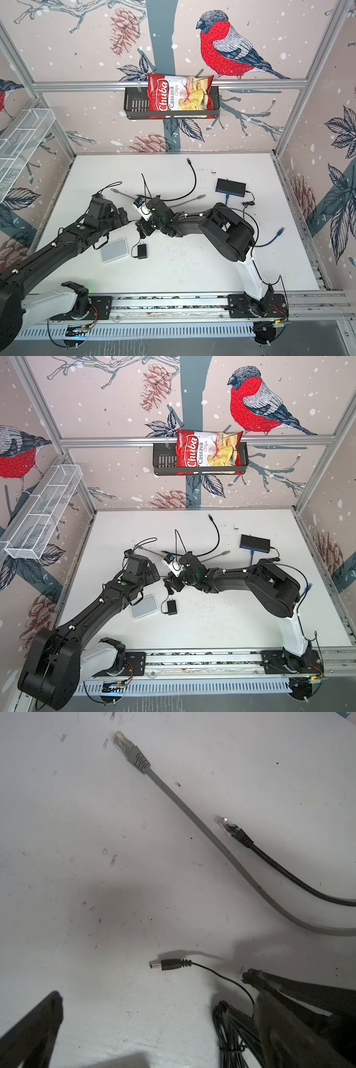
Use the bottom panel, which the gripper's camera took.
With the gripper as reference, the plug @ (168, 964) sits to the right.
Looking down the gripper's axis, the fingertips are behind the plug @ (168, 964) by 6.5cm.
